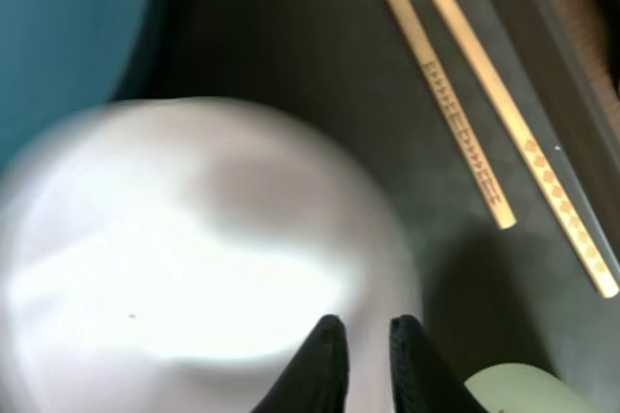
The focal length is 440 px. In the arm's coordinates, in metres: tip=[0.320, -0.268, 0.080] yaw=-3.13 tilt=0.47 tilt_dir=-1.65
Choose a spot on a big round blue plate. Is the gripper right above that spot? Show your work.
Big round blue plate: at (39, 0)
Going straight down, the gripper lands at: (351, 272)
Offset right in the image: about -0.127 m
Offset up in the image: about 0.106 m
Image right, in the arm's axes = (cos(yaw), sin(yaw)) = (cos(-3.13), sin(-3.13)) = (-1.000, -0.012)
Image up, in the arm's axes = (-sin(yaw), cos(yaw)) = (0.012, -1.000)
Move = offset right * image right + offset up * image up = -0.127 * (-1.000, -0.012) + 0.106 * (0.012, -1.000) = (0.128, -0.104) m
New position = tip + move = (0.320, -0.268) + (0.128, -0.104) = (0.448, -0.372) m
Length of the move = sqrt(0.128^2 + (-0.104)^2) = 0.165 m
Lined up (within 0.02 m)? 0.165 >= 0.02, so no
